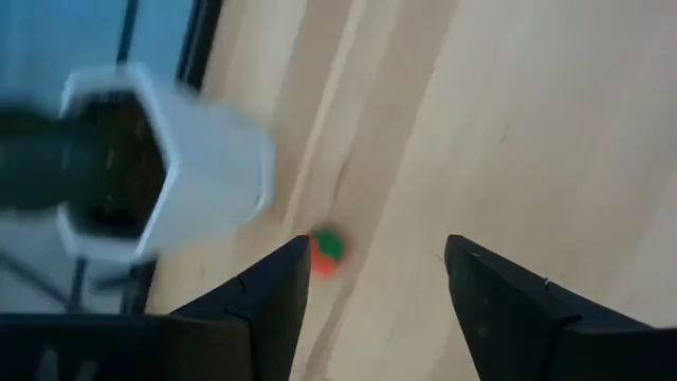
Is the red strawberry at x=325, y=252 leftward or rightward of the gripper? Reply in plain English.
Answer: To bring the tool in line with the red strawberry at x=325, y=252, nudge it left.
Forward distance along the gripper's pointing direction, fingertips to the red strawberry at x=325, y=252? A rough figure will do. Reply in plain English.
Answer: The gripper's remaining advance to be level with the red strawberry at x=325, y=252 is 16 centimeters.
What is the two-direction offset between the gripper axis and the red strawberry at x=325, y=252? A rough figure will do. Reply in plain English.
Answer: In the gripper frame, pointing the fingers straight at the red strawberry at x=325, y=252 calls for a shift of 2 centimeters left and 9 centimeters down.
